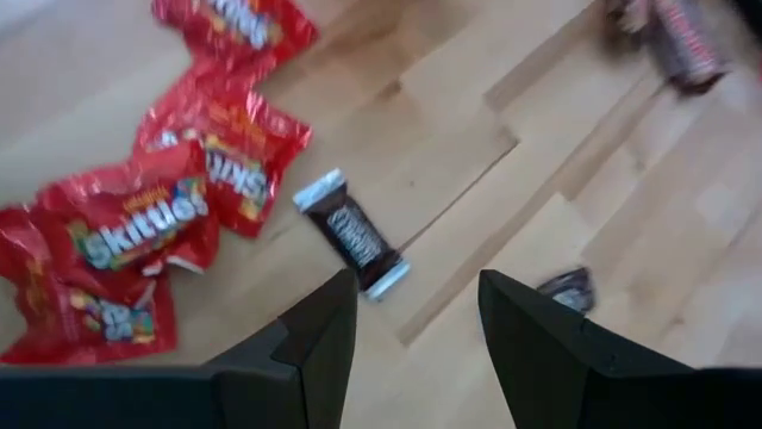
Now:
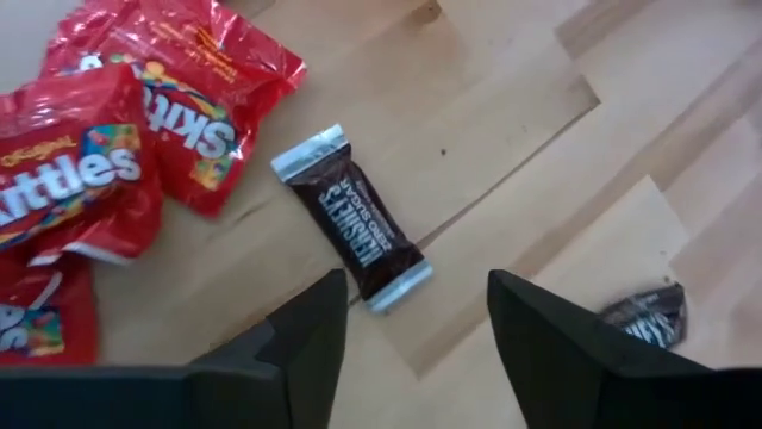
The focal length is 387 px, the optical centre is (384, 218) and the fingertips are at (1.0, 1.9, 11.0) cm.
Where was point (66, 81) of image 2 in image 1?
[156, 153]
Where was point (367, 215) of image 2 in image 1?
[361, 230]
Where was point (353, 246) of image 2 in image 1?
[352, 253]
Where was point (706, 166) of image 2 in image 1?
[599, 182]
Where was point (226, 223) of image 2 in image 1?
[261, 242]
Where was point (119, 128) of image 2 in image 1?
[194, 180]
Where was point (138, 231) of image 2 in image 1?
[207, 250]
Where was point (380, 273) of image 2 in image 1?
[372, 271]
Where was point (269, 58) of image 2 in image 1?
[286, 128]
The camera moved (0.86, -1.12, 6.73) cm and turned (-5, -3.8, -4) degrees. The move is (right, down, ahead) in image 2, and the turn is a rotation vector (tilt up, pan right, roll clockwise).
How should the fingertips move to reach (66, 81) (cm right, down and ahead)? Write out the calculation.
Match in image 1: (156, 153)
Lens distortion: small
With the camera's turn undone = (156, 153) rotated by (5, 3.8, 4) degrees = (191, 106)
Parallax in x = 191 - 66 = 125 px
Pixels from centre = 191 - 384 = -193 px
Depth = (focal length * move right - pixels from centre * move ahead) / parallax = (387 * 0.86 - (-193) * 6.73) / 125 = (332.82 - (-1298.89)) / 125 = 1631.71 / 125 = 13.1 cm
Right of the camera: about -11.0 cm
Down from the camera: about -4.7 cm
From the fingertips = (right, down, depth) - fingertips = (-11.0, -4.7, 13.1) - (1.0, 1.9, 11.0) = (-12.0, -6.6, 2.1) cm
Between the fingers? no
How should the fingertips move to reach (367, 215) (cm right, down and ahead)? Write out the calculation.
Match in image 1: (361, 230)
Lens distortion: small
With the camera's turn undone = (361, 230) rotated by (5, 3.8, 4) degrees = (387, 195)
Parallax in x = 387 - 367 = 20 px
Pixels from centre = 387 - 384 = 3 px
Depth = (focal length * move right - pixels from centre * move ahead) / parallax = (387 * 0.86 - 3 * 6.73) / 20 = (332.82 - 20.19) / 20 = 312.63 / 20 = 15.6 cm
Right of the camera = (x - centre x) * depth / focal length = (367 - 384) * 15.6 / 387 = -0.7 cm
Down from the camera = (y - centre y) * depth / focal length = (215 - 218) * 15.6 / 387 = -0.1 cm
From the fingertips = (right, down, depth) - fingertips = (-0.7, -0.1, 15.6) - (1.0, 1.9, 11.0) = (-1.7, -2.0, 4.6) cm
Between the fingers? no
